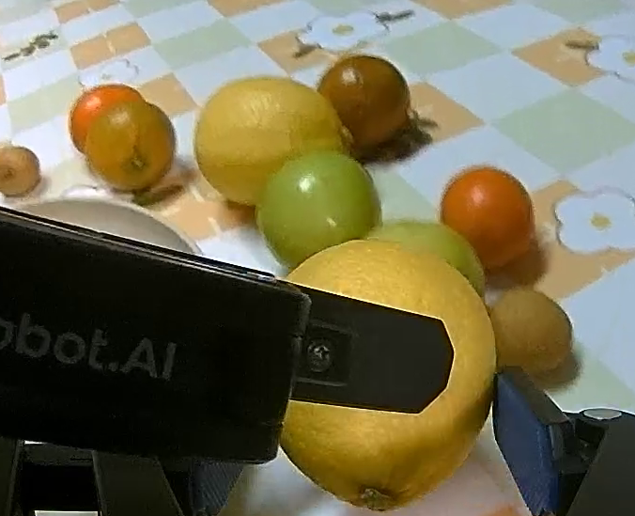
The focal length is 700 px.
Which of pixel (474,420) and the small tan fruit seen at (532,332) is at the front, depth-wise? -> Pixel (474,420) is closer.
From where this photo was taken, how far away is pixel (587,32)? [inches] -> 15.0 in from the camera.
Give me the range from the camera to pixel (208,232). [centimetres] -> About 30.6 cm from the camera.
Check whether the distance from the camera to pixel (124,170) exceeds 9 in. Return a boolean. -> True
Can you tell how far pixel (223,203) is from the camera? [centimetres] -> 31.8 cm, roughly.
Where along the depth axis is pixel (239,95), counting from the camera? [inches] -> I'd say 11.1 in.
